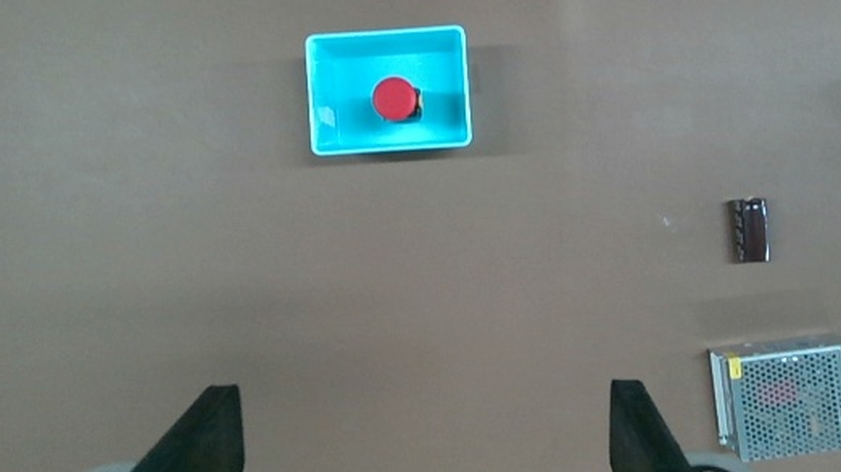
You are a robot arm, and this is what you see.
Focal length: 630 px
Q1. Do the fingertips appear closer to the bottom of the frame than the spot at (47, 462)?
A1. no

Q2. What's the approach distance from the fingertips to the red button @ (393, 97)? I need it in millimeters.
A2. 392mm

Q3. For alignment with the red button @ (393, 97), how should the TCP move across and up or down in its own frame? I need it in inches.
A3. 2.2in to the left and 3.3in up

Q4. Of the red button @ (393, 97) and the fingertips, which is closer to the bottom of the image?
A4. the fingertips

